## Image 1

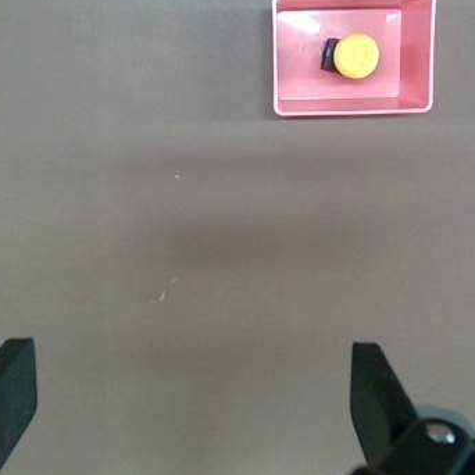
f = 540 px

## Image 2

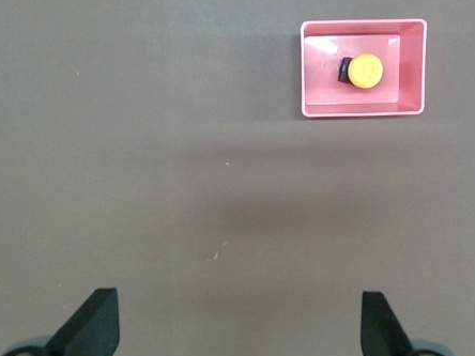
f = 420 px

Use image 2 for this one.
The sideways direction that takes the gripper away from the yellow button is left.
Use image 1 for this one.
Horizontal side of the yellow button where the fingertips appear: left
